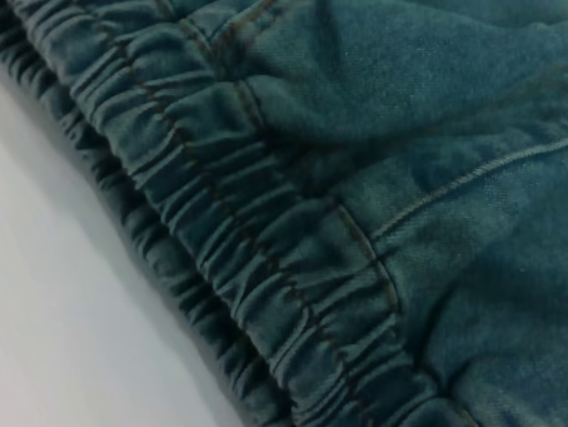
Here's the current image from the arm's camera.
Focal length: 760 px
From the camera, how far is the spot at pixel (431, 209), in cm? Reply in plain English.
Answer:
Seen from the camera, the spot at pixel (431, 209) lies at a depth of 23.6 centimetres.
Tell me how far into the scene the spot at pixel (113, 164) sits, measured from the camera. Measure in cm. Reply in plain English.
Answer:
The spot at pixel (113, 164) has a depth from the camera of 21.9 centimetres.
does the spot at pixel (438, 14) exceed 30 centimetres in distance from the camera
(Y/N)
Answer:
N
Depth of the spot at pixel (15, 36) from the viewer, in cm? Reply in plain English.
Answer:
From where the picture was taken, the spot at pixel (15, 36) is about 22.3 centimetres away.
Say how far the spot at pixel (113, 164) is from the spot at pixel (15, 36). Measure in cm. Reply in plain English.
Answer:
The distance of the spot at pixel (113, 164) from the spot at pixel (15, 36) is about 4.7 centimetres.
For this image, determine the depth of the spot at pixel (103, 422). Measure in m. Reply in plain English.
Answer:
In camera coordinates, the spot at pixel (103, 422) has a depth of 0.193 metres.
